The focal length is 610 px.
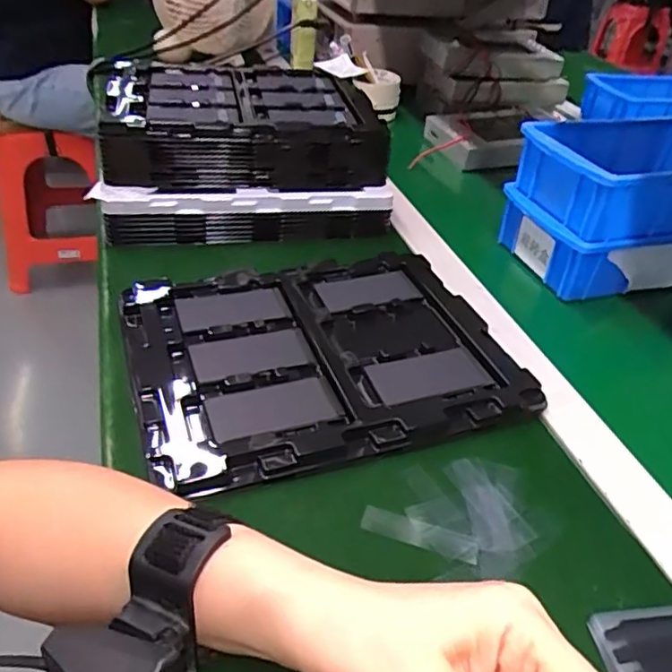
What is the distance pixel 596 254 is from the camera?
54.3 centimetres

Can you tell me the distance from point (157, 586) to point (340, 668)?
3.53 inches

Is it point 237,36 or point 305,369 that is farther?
point 237,36

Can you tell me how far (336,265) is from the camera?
0.56m

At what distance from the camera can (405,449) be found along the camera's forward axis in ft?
1.33

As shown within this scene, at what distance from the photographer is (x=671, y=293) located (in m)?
0.61

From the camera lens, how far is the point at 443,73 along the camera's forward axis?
90.8cm

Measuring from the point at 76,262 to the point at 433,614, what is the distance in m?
1.73

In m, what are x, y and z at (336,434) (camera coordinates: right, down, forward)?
(0.000, 0.064, 0.395)

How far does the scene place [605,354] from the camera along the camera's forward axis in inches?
23.01

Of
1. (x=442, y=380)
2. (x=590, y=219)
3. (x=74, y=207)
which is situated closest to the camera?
(x=442, y=380)

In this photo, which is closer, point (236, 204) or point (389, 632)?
point (389, 632)

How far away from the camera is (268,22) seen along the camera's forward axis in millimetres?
1063

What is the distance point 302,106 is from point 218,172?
133mm

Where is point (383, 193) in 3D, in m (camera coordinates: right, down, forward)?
(0.048, -0.146, 0.626)

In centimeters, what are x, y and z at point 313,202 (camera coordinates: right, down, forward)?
(-2.3, -13.3, 60.9)

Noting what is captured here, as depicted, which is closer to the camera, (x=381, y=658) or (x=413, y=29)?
(x=381, y=658)

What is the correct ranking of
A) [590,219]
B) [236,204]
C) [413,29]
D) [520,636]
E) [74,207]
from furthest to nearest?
[74,207] → [413,29] → [236,204] → [590,219] → [520,636]

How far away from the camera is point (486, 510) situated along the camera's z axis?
377 mm

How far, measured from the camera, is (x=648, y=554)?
1.167 ft

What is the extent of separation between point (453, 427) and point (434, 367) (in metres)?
0.06

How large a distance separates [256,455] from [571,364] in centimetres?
36.4

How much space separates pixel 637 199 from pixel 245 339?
0.35 meters
